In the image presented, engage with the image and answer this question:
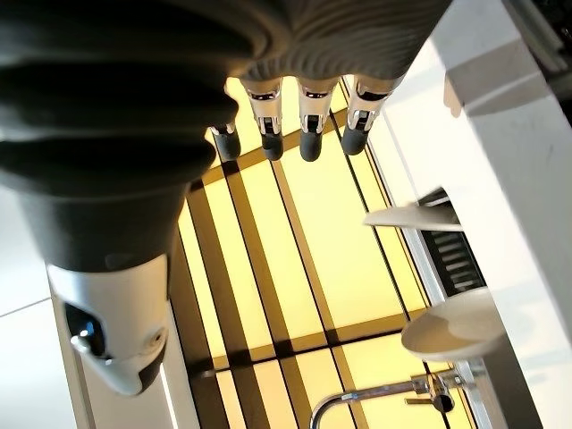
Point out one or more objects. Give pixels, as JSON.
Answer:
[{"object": "plates", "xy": [447, 326]}]

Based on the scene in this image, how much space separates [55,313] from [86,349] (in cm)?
71.9

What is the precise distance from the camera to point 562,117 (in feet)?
0.433

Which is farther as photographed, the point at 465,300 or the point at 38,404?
the point at 38,404

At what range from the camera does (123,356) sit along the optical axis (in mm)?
77

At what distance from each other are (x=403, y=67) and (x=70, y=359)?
2.570 feet

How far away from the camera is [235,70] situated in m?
0.063

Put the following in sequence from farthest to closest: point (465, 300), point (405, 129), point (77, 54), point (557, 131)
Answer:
point (465, 300), point (405, 129), point (557, 131), point (77, 54)

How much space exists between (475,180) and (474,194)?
0.012m

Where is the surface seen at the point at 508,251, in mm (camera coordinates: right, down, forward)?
(134, 13, 162)

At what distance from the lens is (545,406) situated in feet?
0.581

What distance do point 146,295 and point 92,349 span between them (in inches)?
0.81

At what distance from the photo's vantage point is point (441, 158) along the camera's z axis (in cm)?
21.8

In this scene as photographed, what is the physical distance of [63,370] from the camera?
62.0cm

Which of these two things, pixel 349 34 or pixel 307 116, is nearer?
pixel 349 34

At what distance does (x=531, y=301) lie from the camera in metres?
0.153

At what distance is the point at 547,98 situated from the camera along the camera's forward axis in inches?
5.29

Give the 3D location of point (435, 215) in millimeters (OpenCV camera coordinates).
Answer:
(194, -15, 339)
